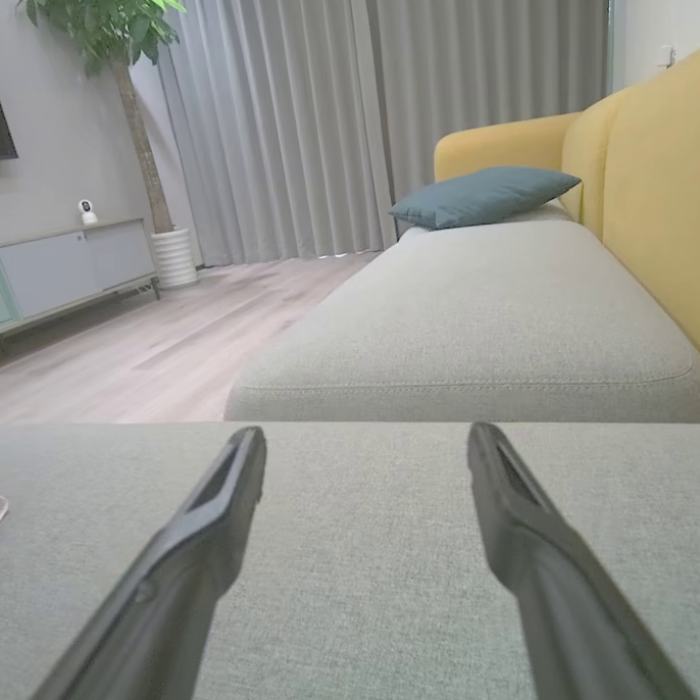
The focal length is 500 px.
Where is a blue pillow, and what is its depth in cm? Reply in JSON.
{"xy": [493, 193], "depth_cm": 151.3}
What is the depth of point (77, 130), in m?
2.926
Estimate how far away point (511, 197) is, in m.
1.507
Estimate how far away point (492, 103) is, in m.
3.168
